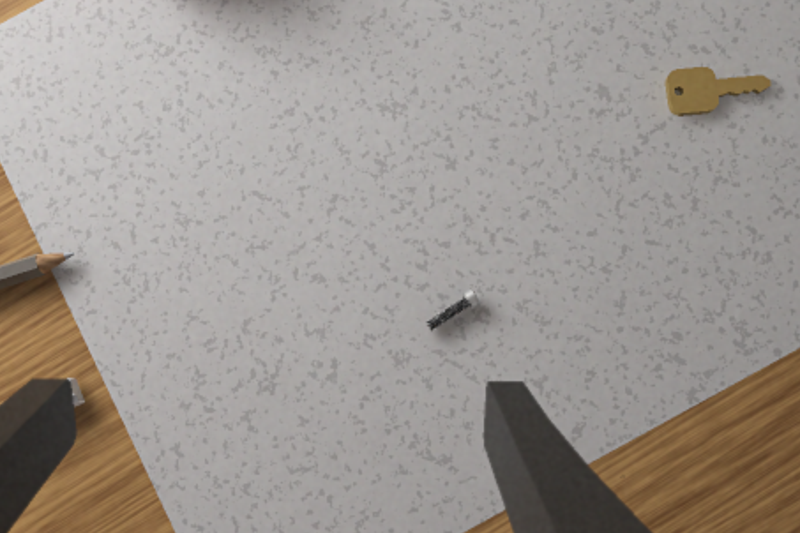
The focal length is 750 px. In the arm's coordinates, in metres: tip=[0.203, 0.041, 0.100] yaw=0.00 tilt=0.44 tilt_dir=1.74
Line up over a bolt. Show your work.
Bolt: at (454, 309)
Spot straight below the gripper: (350, 408)
Gap right in the image ≈ 0.044 m
Gap up in the image ≈ 0.042 m
Image right, in the arm's axes = (cos(yaw), sin(yaw)) = (cos(0.00), sin(0.00)) = (1.000, 0.000)
Image up, in the arm's axes = (-sin(yaw), cos(yaw)) = (0.000, 1.000)
Move = gap right × image right + gap up × image up = 0.044 × (1.000, 0.000) + 0.042 × (0.000, 1.000) = (0.044, 0.042) m
Goal = tip + move = (0.203, 0.041) + (0.044, 0.042) = (0.247, 0.083) m
Length of the move = √(0.044² + 0.042²) = 0.061 m
Lined up to begin with (within 0.02 m)? 0.061 ≥ 0.02, so no
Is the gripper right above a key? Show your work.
Key: at (707, 89)
Spot straight below the gripper: (350, 408)
Gap right in the image ≈ 0.155 m
Gap up in the image ≈ 0.139 m
Image right, in the arm's axes = (cos(yaw), sin(yaw)) = (cos(0.00), sin(0.00)) = (1.000, 0.000)
Image up, in the arm's axes = (-sin(yaw), cos(yaw)) = (0.000, 1.000)
Move = gap right × image right + gap up × image up = 0.155 × (1.000, 0.000) + 0.139 × (0.000, 1.000) = (0.155, 0.139) m
Goal = tip + move = (0.203, 0.041) + (0.155, 0.139) = (0.358, 0.180) m
Length of the move = √(0.155² + 0.139²) = 0.208 m
Lined up (within 0.02 m)? 0.208 ≥ 0.02, so no
